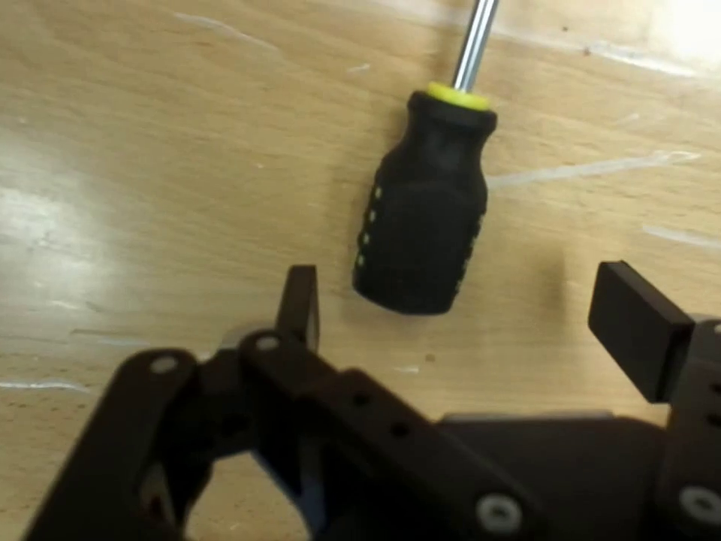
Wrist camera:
Work out how much farther point (441, 128) lies from the camera than point (713, 457) does. In centimetres, please. Use a full sentence.
Answer: The depth of point (441, 128) exceeds that of point (713, 457) by 6 cm.
Where along the depth axis is the shaft, counting from the camera? In centimetres, please. Use a full sentence.
Answer: Measured from the camera, the shaft is 13 cm away.
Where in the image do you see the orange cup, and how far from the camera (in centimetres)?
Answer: I can't tell, because I don't see any orange cup.
ok so point (474, 509) and point (475, 426), which one is further away from the camera in this shot
Use a full sentence.
Answer: Of the two, point (474, 509) and point (475, 426), the farther is point (475, 426).
